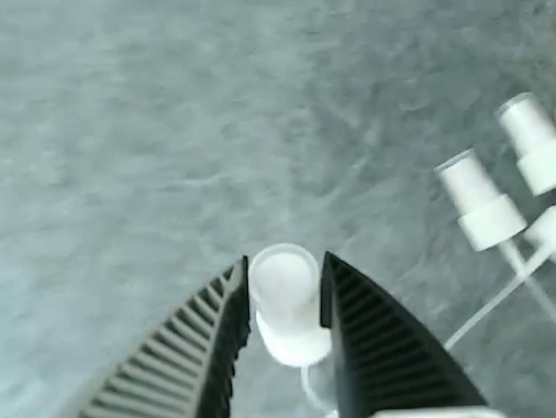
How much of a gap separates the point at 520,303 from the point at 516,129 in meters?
0.081

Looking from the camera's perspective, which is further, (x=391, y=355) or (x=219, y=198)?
(x=219, y=198)

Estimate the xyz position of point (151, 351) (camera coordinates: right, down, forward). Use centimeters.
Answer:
(-2.5, 2.8, 9.9)

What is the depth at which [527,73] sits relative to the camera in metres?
0.228

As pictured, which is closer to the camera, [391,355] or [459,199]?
[391,355]

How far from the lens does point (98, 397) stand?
88mm

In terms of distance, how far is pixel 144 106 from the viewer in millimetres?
256

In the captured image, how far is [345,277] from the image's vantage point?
12.3cm

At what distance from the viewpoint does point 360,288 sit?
11.7 centimetres

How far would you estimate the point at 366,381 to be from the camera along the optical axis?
0.295 ft

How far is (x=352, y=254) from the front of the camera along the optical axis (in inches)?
9.49

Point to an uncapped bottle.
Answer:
[285, 298]

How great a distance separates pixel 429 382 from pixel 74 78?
0.788 ft

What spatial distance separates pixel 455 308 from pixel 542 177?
7.2 centimetres

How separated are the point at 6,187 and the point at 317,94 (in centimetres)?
17.1

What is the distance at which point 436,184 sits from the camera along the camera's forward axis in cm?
23.2

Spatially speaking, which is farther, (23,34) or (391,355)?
(23,34)

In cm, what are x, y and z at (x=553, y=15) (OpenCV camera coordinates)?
(12.7, -8.9, 22.6)
